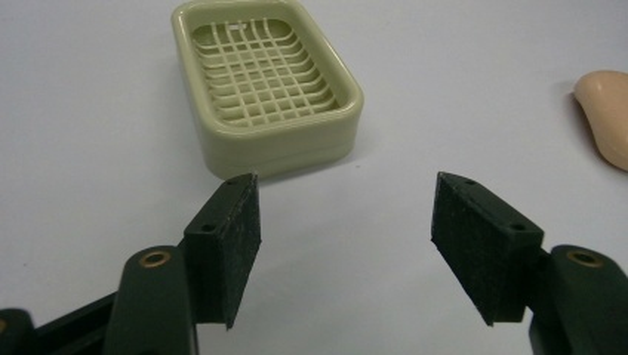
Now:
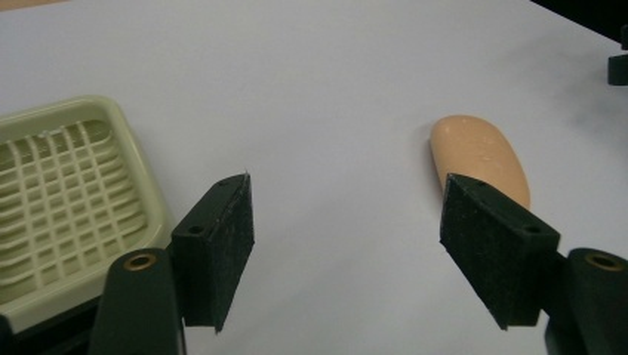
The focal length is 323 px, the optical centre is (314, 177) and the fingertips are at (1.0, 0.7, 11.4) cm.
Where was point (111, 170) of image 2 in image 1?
[296, 61]
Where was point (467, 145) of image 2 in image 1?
[624, 101]
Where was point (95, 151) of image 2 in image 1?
[278, 45]
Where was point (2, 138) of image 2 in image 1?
[207, 19]
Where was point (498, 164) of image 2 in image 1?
out of view
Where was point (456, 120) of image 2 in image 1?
[607, 77]
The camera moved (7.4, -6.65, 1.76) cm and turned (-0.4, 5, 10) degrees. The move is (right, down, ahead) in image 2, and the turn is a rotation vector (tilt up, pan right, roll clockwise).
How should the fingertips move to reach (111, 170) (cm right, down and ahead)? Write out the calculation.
Same point in image 1: (296, 61)
Lens distortion: small
Without the rotation = (296, 61) rotated by (0.4, -5, -10) degrees = (247, 65)
Shift in x = 247 - 111 = 136 px
Pixels from centre = 247 - 314 = -67 px
Depth = (focal length * move right - pixels from centre * move ahead) / shift = (323 * 7.4 - (-67) * 1.76) / 136 = (2390.2 - (-117.92)) / 136 = 2508.12 / 136 = 18.4 cm
Right of the camera = (x - centre x) * depth / focal length = (111 - 314) * 18.4 / 323 = -11.6 cm
Down from the camera = (y - centre y) * depth / focal length = (170 - 177) * 18.4 / 323 = -0.4 cm
Offset = (right, down, depth) - fingertips = (-11.6, -0.4, 18.4) - (1.0, 0.7, 11.4) = (-12.6, -1.1, 7.0) cm
Would closing now pinch that exact spot? no
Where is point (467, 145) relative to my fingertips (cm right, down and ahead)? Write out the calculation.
Same point in image 1: (624, 101)
Lens distortion: small
Without the rotation = (624, 101) rotated by (0.4, -5, -10) degrees = (558, 58)
Shift in x = 558 - 467 = 91 px
Pixels from centre = 558 - 314 = 244 px
Depth = (focal length * move right - pixels from centre * move ahead) / shift = (323 * 7.4 - 244 * 1.76) / 91 = (2390.2 - 429.44) / 91 = 1960.76 / 91 = 21.5 cm
Right of the camera = (x - centre x) * depth / focal length = (467 - 314) * 21.5 / 323 = 10.2 cm
Down from the camera = (y - centre y) * depth / focal length = (145 - 177) * 21.5 / 323 = -2.1 cm
Offset = (right, down, depth) - fingertips = (10.2, -2.1, 21.5) - (1.0, 0.7, 11.4) = (9.2, -2.8, 10.1) cm
Would closing now pinch that exact spot? no
